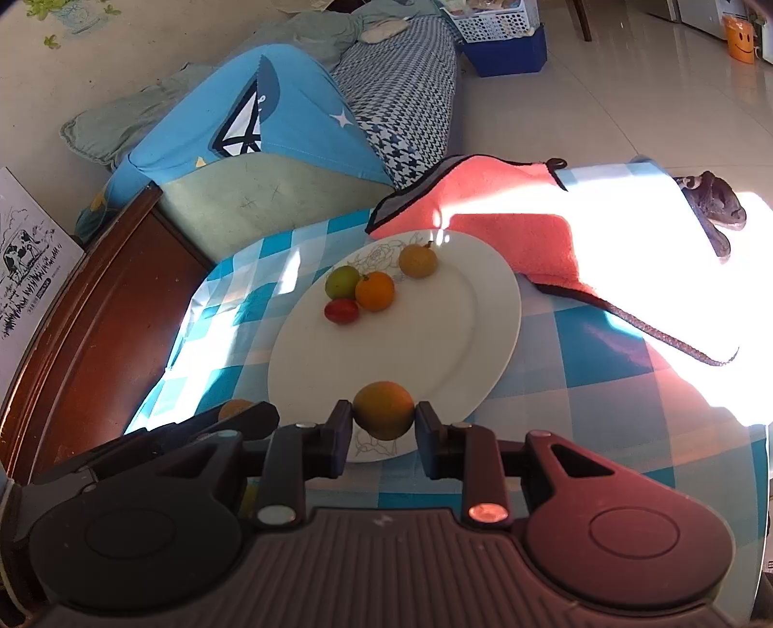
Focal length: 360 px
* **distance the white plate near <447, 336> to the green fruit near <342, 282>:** 4.0 inches
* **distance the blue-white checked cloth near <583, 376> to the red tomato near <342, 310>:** 7.3 inches
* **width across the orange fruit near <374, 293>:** 1.2 inches
